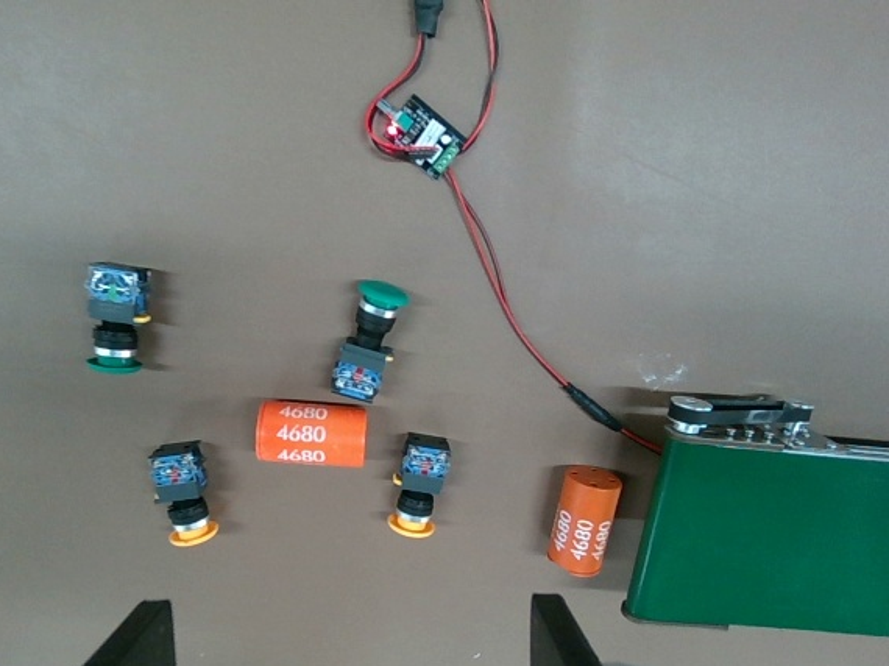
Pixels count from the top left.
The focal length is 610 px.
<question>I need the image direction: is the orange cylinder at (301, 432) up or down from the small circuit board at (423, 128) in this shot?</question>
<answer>down</answer>
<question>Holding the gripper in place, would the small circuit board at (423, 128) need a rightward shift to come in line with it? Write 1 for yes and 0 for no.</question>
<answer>0</answer>
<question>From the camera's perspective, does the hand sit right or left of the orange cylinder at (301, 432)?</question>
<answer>right</answer>
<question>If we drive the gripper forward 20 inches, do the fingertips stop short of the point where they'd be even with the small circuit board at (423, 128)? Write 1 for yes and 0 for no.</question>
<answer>0</answer>
